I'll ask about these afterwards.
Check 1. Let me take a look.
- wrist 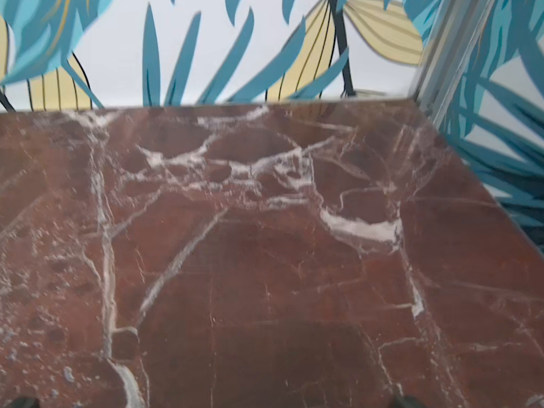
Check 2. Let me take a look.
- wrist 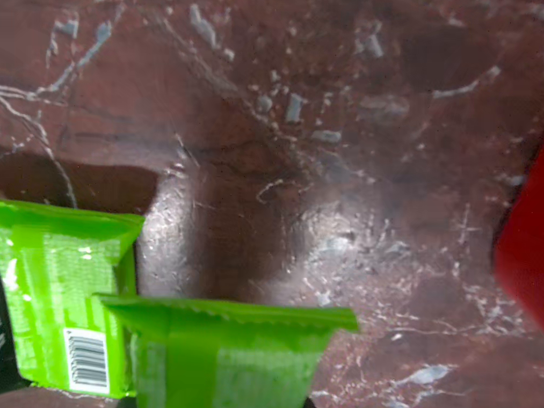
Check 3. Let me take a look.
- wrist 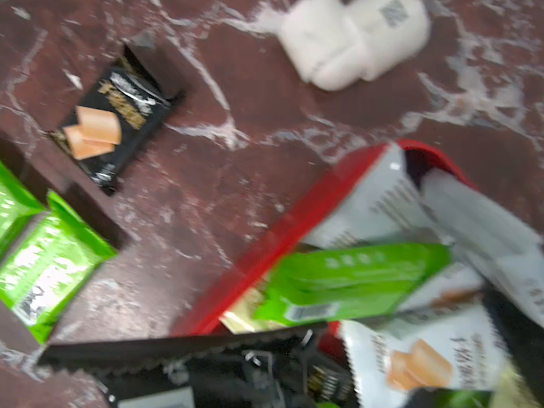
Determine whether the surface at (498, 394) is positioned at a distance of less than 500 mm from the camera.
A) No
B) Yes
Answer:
B
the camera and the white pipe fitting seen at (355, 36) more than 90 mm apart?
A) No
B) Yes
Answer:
B
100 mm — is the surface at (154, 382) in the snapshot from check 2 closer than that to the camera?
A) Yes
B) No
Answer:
A
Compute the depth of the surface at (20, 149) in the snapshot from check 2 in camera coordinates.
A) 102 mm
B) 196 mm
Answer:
A
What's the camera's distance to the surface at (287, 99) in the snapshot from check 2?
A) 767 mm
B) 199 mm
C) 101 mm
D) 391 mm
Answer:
C
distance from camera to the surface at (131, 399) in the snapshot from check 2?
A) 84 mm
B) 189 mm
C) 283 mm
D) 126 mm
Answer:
A
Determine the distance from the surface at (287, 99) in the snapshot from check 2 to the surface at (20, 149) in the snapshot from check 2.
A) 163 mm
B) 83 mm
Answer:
B
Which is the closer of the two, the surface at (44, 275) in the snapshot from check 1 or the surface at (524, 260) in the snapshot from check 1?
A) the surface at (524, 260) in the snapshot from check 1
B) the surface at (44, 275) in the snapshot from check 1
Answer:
B
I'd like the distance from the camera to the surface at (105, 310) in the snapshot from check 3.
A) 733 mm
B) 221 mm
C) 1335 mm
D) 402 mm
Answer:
B
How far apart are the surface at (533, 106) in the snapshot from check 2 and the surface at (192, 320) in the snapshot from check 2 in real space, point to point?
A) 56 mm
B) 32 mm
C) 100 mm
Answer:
C
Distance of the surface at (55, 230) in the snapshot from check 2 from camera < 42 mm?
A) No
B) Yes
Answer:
A
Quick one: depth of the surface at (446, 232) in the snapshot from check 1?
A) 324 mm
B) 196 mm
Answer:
A
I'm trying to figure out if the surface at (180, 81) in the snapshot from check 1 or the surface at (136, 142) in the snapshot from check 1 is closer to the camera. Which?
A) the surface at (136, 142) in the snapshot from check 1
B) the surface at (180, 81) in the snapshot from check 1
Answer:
A
